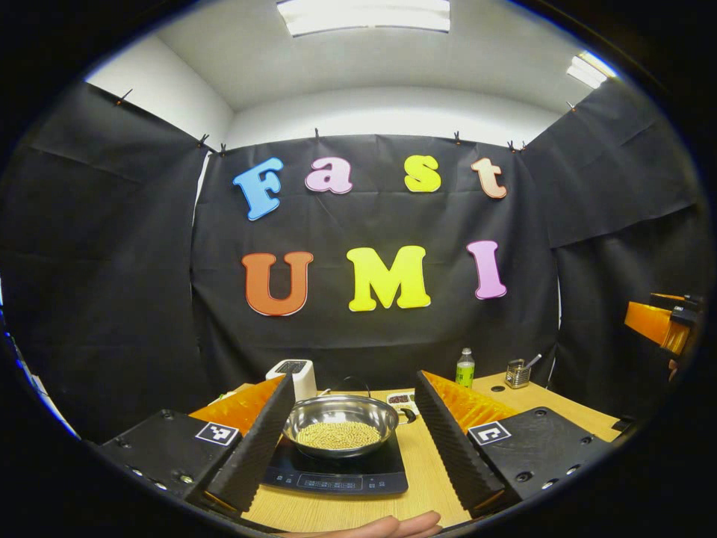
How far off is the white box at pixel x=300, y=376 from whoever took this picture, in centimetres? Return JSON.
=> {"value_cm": 59.2}
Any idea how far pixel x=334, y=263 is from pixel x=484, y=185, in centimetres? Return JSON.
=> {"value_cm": 83.4}
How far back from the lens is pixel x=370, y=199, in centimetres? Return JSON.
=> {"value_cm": 101.7}
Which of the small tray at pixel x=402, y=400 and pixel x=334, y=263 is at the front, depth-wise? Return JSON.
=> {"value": "small tray at pixel x=402, y=400"}
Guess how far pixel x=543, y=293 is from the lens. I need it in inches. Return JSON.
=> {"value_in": 33.2}
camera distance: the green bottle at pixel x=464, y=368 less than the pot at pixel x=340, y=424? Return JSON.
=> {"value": false}
